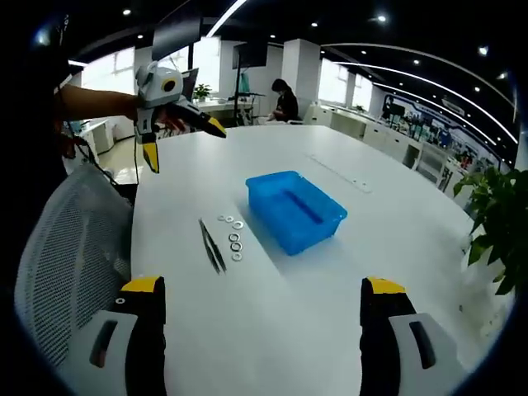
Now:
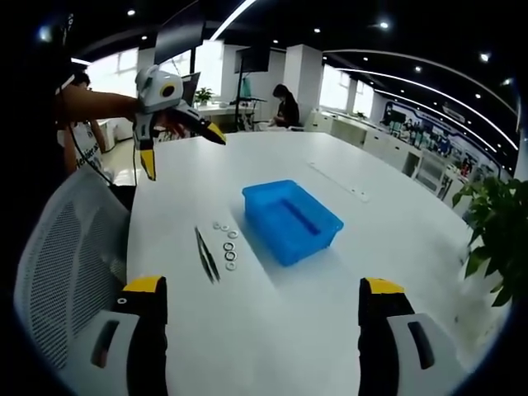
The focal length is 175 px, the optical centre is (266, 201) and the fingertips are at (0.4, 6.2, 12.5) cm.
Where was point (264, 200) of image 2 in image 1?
[268, 191]
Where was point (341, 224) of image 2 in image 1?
[344, 213]
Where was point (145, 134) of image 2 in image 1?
[147, 128]
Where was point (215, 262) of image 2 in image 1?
[221, 253]
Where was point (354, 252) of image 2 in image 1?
[358, 241]
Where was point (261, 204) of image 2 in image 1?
[265, 195]
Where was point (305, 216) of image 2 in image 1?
[309, 206]
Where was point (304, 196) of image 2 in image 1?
[308, 187]
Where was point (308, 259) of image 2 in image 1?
[312, 248]
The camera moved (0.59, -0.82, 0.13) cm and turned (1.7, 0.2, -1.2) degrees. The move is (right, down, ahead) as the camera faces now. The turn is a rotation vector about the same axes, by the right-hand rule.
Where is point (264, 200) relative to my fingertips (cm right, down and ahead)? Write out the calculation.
Match in image 1: (268, 191)
Lens distortion: small
Without the rotation = (268, 191) rotated by (-1.7, -0.2, 1.2) degrees = (268, 196)
Shift in x = 268 - 264 = 4 px, too small to triangulate
Depth ≈ 37.6 cm
Right of the camera = (x - centre x) × depth / focal length = (264 - 266) × 37.6 / 175 = -0.4 cm
Down from the camera = (y - centre y) × depth / focal length = (200 - 201) × 37.6 / 175 = -0.2 cm
Offset = (right, down, depth) - fingertips = (-0.4, -0.2, 37.6) - (0.4, 6.2, 12.5) = (-0.8, -6.4, 25.1) cm
Between the fingers? no
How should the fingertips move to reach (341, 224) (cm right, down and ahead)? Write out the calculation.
Match in image 1: (344, 213)
Lens distortion: small
Without the rotation = (344, 213) rotated by (-1.7, -0.2, 1.2) degrees = (343, 220)
Shift in y = 220 - 224 = -4 px, too small to triangulate
Depth ≈ 27.7 cm
Right of the camera ≈ 12.8 cm
Down from the camera ≈ 4.0 cm
Offset = (right, down, depth) - fingertips = (12.8, 4.0, 27.7) - (0.4, 6.2, 12.5) = (12.4, -2.2, 15.2) cm
Between the fingers? no
